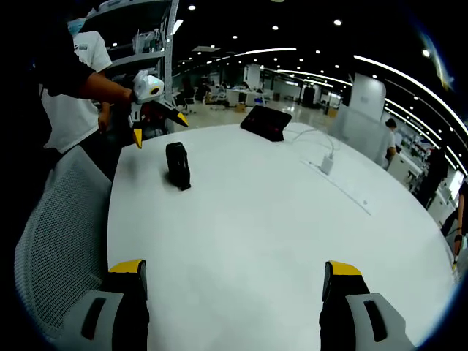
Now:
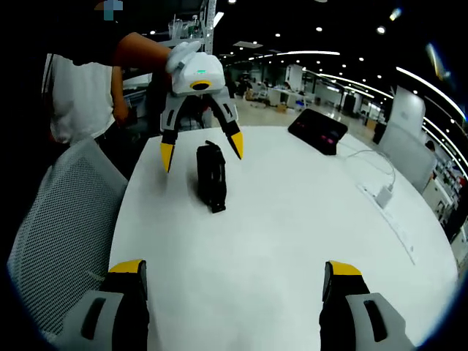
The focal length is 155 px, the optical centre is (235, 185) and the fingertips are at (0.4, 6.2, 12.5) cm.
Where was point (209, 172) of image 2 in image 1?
[176, 160]
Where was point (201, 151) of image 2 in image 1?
[168, 148]
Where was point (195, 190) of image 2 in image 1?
[167, 178]
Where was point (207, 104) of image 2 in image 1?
[162, 114]
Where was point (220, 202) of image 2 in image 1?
[187, 183]
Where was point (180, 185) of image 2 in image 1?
[156, 178]
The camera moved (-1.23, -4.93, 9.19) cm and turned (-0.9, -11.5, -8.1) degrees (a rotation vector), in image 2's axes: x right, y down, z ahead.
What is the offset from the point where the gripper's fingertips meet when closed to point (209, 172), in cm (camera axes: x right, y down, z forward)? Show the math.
Match in image 1: (176, 160)
Lens distortion: small
Corrected for the turn = (176, 160) rotated by (0.9, 11.5, 8.1) degrees = (213, 153)
Shift in y = 153 − 172 = -19 px
Pixels from centre = 153 − 185 = -32 px
Depth = (focal length × move down − pixels from centre × move ahead) ÷ shift = (155 × (-4.93) − (-32) × 9.19) ÷ (-19) = (-764.15 − (-294.08)) ÷ (-19) = -470.07 ÷ (-19) = 24.7 cm
Right of the camera = (x − centre x) × depth ÷ focal length = (209 − 235) × 24.7 ÷ 155 = -4.1 cm
Down from the camera = (y − centre y) × depth ÷ focal length = (172 − 185) × 24.7 ÷ 155 = -2.1 cm
From the fingertips = (right, down, depth) − fingertips = (-4.1, -2.1, 24.7) − (0.4, 6.2, 12.5) = (-4.5, -8.3, 12.2) cm
Is that point where the fingertips would close? no
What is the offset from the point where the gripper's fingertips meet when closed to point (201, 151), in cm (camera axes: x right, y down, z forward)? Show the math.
Match in image 1: (168, 148)
Lens distortion: too large to triangulate
Estimated depth ≈ 25.5 cm
Right of the camera ≈ -5.8 cm
Down from the camera ≈ -5.8 cm
From the fingertips = (right, down, depth) − fingertips = (-5.8, -5.8, 25.5) − (0.4, 6.2, 12.5) = (-6.2, -12.0, 13.0) cm
Is that point where the fingertips would close? no
